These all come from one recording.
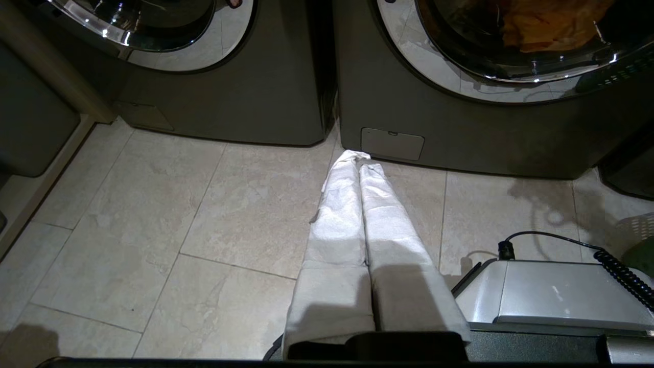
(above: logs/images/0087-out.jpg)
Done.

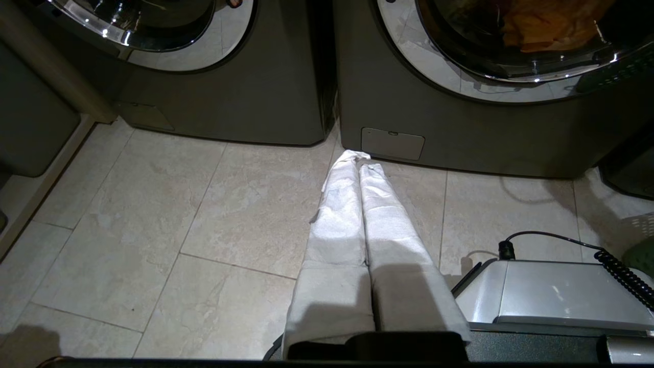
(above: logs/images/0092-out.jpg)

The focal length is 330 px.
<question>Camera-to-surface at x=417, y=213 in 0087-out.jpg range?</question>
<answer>1001 millimeters</answer>
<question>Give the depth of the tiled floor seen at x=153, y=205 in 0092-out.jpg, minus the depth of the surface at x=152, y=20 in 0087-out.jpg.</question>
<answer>341 millimeters</answer>
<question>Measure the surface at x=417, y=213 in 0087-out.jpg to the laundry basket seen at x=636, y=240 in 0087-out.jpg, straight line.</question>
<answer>579 millimeters</answer>
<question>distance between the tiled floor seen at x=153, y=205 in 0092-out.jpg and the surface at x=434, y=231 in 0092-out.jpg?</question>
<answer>931 millimeters</answer>
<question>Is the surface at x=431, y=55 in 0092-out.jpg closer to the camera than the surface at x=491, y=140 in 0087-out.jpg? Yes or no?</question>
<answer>yes</answer>
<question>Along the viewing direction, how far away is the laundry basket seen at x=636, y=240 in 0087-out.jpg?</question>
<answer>897 millimeters</answer>
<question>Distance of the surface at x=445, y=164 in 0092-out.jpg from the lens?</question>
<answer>1014 millimeters</answer>
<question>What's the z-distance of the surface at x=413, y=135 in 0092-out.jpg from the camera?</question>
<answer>921 millimeters</answer>
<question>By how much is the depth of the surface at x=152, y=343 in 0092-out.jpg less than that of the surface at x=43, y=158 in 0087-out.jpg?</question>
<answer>308 millimeters</answer>
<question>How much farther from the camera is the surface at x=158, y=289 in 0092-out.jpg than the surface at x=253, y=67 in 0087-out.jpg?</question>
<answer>163 millimeters</answer>
